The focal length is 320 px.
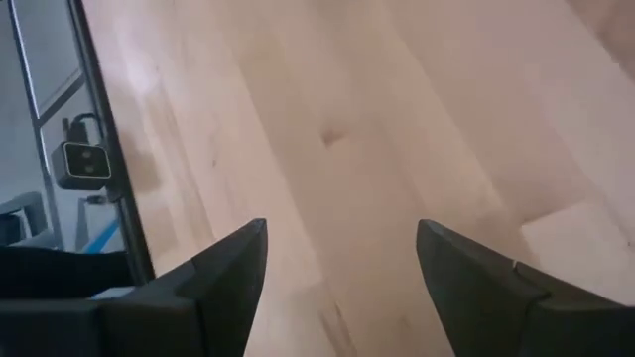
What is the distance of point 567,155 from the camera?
0.195 m

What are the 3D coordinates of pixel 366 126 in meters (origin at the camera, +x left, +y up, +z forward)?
(-0.041, 0.039, 0.251)

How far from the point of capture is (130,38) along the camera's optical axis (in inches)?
15.56

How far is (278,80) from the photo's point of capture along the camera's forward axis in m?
0.292

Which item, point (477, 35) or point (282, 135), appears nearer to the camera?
point (477, 35)

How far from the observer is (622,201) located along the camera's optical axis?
0.182m

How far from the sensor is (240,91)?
1.019 ft

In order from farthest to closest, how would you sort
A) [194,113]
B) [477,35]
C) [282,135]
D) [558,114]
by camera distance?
[194,113] > [282,135] > [477,35] > [558,114]

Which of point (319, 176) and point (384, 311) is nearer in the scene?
point (384, 311)

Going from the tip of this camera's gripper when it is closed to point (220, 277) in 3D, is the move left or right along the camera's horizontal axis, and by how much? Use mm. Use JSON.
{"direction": "left", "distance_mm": 29}

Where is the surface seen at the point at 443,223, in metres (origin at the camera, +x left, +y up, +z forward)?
(-0.089, -0.033, 0.222)

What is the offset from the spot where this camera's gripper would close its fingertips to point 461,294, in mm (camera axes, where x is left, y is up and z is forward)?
(-27, -11, -29)

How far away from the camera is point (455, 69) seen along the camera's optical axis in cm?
22.6

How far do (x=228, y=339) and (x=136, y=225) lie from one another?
0.341 m

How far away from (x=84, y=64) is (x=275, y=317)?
1.384 ft

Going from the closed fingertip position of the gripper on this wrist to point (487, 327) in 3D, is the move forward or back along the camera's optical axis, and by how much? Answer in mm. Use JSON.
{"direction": "back", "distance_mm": 38}

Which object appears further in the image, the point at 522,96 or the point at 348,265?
the point at 348,265

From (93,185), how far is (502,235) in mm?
397

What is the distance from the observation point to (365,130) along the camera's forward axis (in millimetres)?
252

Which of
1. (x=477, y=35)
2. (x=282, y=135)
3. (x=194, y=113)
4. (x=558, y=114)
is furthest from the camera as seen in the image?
(x=194, y=113)

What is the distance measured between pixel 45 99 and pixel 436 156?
561mm

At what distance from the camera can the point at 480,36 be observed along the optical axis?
22.1 cm

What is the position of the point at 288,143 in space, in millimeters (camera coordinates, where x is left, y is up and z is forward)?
(24, 29, 281)

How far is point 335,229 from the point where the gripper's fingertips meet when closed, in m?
0.148

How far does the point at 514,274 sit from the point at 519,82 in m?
0.190

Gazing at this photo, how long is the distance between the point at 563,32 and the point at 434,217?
14.4 cm

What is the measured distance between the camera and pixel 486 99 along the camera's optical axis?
0.709 ft
